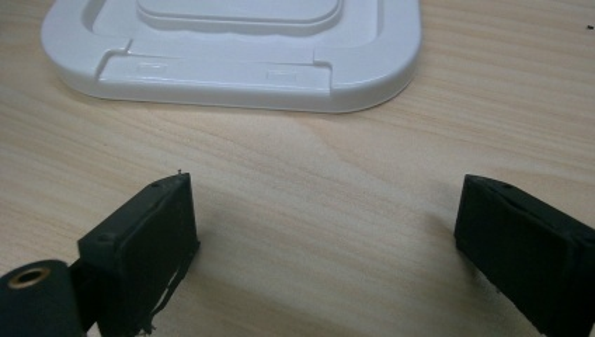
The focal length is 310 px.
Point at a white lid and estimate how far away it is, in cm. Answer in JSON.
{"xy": [309, 55], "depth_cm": 13.1}
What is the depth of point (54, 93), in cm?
13.1
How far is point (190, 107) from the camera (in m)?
0.127
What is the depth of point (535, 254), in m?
0.062
